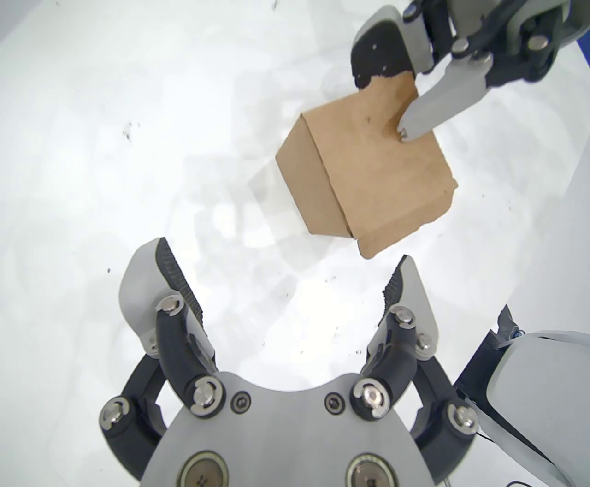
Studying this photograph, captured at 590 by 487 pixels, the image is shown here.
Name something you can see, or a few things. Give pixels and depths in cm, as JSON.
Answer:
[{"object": "carton", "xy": [379, 185], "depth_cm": 13.3}]

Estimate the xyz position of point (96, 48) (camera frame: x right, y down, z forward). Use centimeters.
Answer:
(-15.5, -16.3, 15.9)

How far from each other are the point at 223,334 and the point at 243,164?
0.507ft

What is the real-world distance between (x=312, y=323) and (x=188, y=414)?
176mm

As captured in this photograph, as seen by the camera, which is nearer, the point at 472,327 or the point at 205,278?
the point at 205,278

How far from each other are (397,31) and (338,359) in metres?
0.274

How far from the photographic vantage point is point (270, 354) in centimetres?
21.3

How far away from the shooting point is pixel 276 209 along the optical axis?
20.4cm

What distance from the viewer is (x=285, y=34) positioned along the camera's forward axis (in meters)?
0.191

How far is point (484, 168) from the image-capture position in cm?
25.8

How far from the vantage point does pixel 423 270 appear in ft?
0.815

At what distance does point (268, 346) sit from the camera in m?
0.212

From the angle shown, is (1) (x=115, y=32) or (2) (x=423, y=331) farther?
(1) (x=115, y=32)

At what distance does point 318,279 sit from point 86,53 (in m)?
0.276

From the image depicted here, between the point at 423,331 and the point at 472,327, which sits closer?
the point at 423,331

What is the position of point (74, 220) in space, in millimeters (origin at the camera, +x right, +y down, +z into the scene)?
(-170, -24, 168)

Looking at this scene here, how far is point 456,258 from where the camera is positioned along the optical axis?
0.258m

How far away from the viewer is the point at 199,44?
0.176 meters
